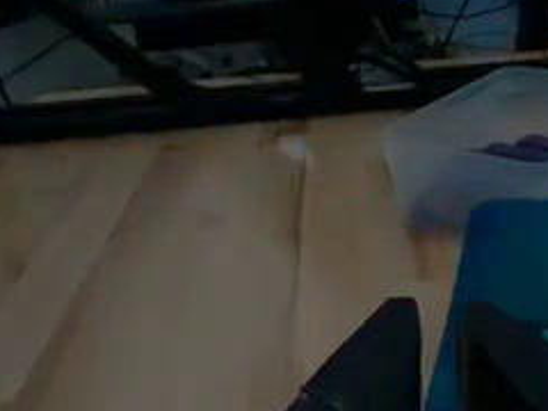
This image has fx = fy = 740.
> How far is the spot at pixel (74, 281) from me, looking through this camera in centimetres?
The depth is 49.0cm.
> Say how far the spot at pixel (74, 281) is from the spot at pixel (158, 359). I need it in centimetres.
My estimate is 11.6cm.
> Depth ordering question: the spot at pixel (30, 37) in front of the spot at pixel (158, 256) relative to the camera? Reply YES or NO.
NO
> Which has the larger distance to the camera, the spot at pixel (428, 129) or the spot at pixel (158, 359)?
Looks like the spot at pixel (428, 129).
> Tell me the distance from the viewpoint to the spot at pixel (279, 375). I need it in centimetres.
About 37.3cm.
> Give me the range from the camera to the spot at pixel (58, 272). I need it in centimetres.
50.6cm from the camera.
